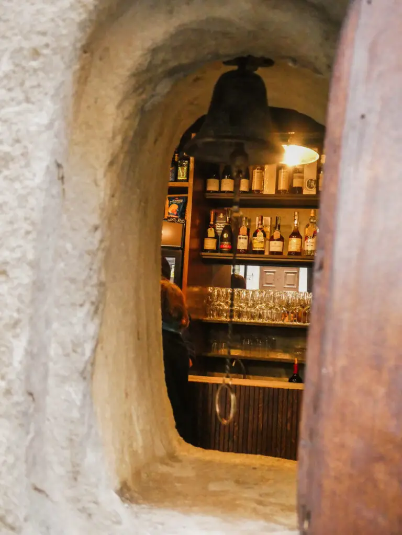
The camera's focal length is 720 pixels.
Input: is the person standing at pixel x=175, y=356 nearer to camera compared to the clear glass bottle at pixel x=294, y=239
Return a boolean.
Output: true
Input: Farther one, the liquor bottle at pixel x=311, y=235 or the point at x=379, y=320?
Output: the liquor bottle at pixel x=311, y=235
Input: Tell me how far into the scene the point at x=232, y=97 sits, measured from the camera. A rough figure will do.
Output: 2.4 m
Input: Let me know the depth of the point at x=353, y=447. A rough figure will do.
Output: 1.6 m
Input: From where this photo was taken, how far away is the point at x=36, y=391? A rough figure will do.
Output: 2.0 m
Input: From the clear glass bottle at pixel x=294, y=239, how far is the point at x=379, y=320? A rough figure will do.
Output: 3.3 m
